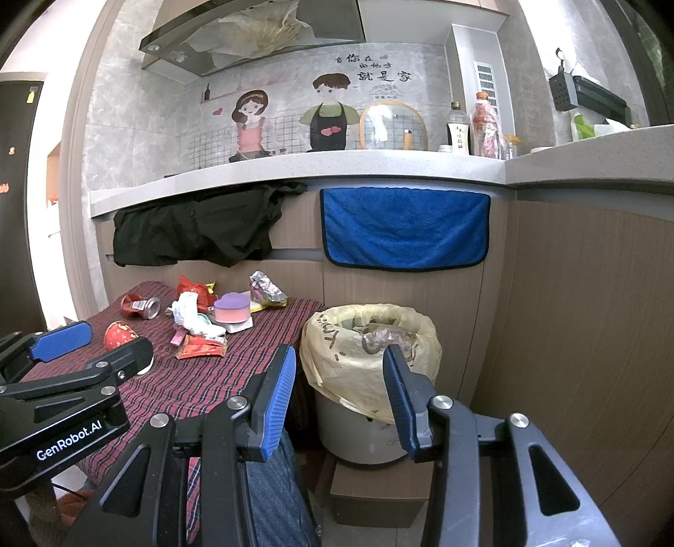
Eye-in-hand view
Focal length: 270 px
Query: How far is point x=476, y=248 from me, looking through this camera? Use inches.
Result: I'd say 20.5 in.
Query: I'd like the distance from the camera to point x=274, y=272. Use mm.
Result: It's 631 mm away.
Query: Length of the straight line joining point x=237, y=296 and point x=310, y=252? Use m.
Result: About 0.193 m, straight-line.
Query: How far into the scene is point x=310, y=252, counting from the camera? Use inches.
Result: Point x=310, y=252 sits about 23.8 in away.
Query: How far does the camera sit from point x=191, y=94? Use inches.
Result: That's 42.6 in.
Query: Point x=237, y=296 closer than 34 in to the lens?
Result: Yes.
